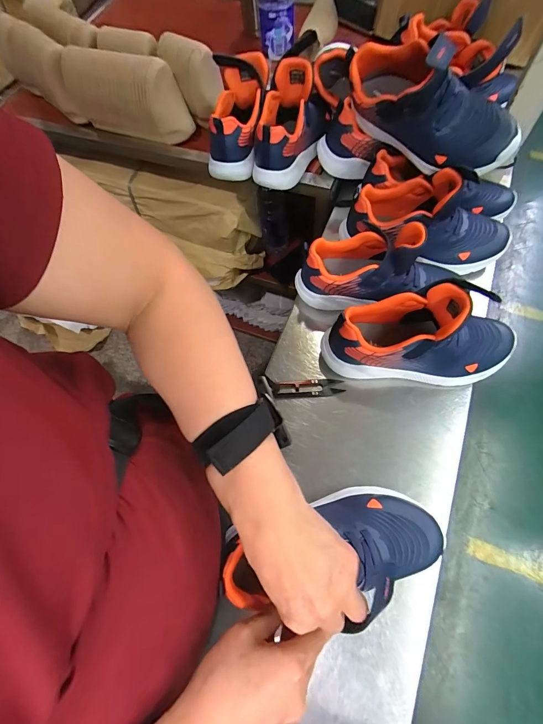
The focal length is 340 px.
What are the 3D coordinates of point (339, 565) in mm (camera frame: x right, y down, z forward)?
(48, 145, 243)

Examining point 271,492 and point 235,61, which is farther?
point 235,61

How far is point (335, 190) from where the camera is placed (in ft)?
1.912

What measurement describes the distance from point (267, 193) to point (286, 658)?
2.580ft

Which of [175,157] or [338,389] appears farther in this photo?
[175,157]

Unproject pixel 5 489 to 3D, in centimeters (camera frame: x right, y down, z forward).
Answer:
(-11.0, 5.3, 14.1)

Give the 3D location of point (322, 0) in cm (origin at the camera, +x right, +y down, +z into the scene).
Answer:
(10.6, -75.0, 70.8)

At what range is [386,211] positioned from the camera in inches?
20.62

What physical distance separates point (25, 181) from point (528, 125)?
1.996ft

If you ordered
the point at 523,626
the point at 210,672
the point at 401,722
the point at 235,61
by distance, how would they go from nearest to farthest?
the point at 210,672 < the point at 401,722 < the point at 523,626 < the point at 235,61

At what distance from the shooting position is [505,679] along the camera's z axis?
35.5cm

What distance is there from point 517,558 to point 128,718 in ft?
1.378

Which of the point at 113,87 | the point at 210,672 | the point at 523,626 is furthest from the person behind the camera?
the point at 113,87

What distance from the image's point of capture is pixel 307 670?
0.255 meters

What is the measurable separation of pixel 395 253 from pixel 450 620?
0.423m

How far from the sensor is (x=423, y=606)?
0.370 meters

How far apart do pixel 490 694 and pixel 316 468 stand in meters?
0.279

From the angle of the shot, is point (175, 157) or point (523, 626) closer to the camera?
point (523, 626)

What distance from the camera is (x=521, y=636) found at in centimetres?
37.0

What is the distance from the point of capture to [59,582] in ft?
0.524

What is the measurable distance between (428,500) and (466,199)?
0.427 meters

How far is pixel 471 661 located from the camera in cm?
36.3

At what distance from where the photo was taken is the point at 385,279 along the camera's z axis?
43.2 centimetres
